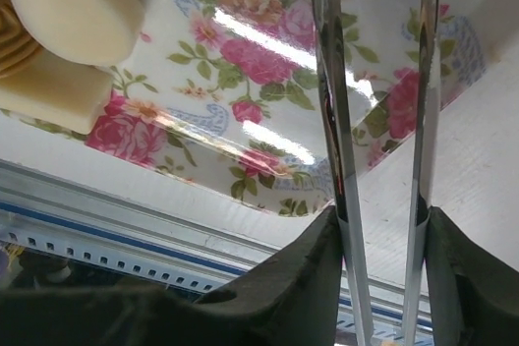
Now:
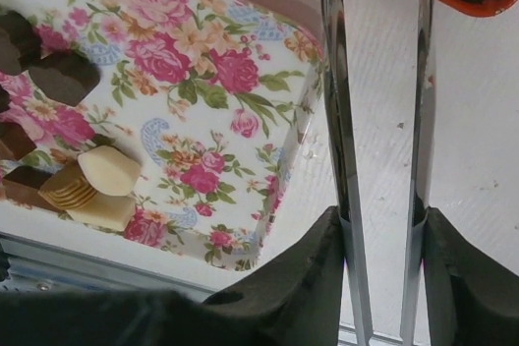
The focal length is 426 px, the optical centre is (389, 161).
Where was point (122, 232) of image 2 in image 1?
[84, 135]
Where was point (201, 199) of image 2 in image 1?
[249, 93]
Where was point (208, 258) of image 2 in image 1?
[237, 191]
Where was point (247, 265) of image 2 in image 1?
[301, 209]
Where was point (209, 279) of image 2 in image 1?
[212, 215]
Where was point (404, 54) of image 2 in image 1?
out of view
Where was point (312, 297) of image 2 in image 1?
on the gripper
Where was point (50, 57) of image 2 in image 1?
out of view
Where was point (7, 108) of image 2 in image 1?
out of view
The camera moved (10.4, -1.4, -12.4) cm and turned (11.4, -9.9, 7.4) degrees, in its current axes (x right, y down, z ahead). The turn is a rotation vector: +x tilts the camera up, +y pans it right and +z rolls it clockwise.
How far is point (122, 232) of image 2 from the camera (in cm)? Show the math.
Same point in image 1: (84, 135)
Lens distortion: small
Corrected for the turn = (84, 135) rotated by (-11.4, 9.9, -7.4) degrees = (185, 250)
Disparity in x = 185 - 122 = 63 px
Pixels from centre = 185 - 389 = -204 px
Depth = (focal length × move right - pixels from centre × move ahead) / disparity = (426 × 10.4 - (-204) × (-12.4)) / 63 = (4430.4 - 2529.6) / 63 = 1900.8 / 63 = 30.2 cm
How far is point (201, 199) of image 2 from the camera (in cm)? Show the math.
Same point in image 1: (249, 93)
Lens distortion: small
Corrected for the turn = (249, 93) rotated by (-11.4, 9.9, -7.4) degrees = (326, 192)
Disparity in x = 326 - 201 = 125 px
Pixels from centre = 326 - 389 = -63 px
Depth = (focal length × move right - pixels from centre × move ahead) / disparity = (426 × 10.4 - (-63) × (-12.4)) / 125 = (4430.4 - 781.2) / 125 = 3649.2 / 125 = 29.2 cm
